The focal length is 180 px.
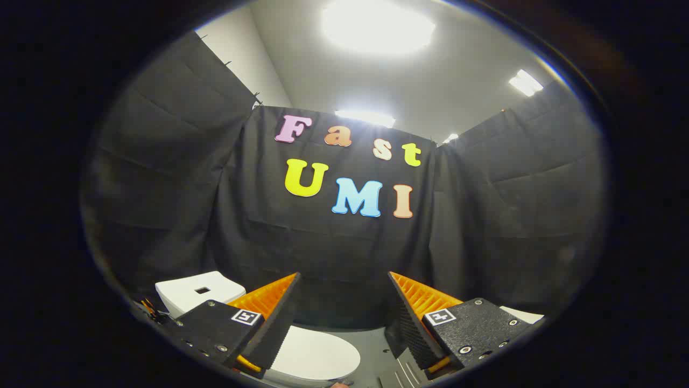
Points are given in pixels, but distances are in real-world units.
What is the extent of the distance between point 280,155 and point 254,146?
0.840 ft

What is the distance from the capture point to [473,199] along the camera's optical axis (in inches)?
38.55

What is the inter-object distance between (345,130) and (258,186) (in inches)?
38.88

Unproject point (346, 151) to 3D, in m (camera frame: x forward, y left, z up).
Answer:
(1.481, 0.026, 0.495)

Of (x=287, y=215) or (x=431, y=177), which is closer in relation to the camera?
(x=287, y=215)

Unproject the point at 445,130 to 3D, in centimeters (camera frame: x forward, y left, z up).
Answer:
(309.4, -206.9, 173.6)

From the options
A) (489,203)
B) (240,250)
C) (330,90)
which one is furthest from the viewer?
(330,90)

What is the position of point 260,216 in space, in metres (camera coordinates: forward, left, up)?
(1.152, 0.640, -0.123)

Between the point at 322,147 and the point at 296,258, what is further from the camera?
the point at 322,147

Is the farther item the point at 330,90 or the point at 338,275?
the point at 330,90

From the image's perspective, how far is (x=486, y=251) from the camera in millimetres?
733

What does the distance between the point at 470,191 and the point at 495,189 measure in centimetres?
22.6

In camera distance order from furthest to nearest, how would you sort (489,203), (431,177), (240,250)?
1. (431,177)
2. (240,250)
3. (489,203)

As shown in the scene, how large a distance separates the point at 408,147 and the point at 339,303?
166.4cm

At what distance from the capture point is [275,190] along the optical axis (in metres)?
1.235

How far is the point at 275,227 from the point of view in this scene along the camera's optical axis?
1159 mm

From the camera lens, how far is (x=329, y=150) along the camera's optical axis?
1.463 meters

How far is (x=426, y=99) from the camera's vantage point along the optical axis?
2459 millimetres

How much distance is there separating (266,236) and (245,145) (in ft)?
2.881

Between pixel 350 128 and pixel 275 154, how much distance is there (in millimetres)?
763

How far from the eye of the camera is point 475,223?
0.899m

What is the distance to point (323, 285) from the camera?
109.0cm

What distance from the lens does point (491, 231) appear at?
74.9 cm
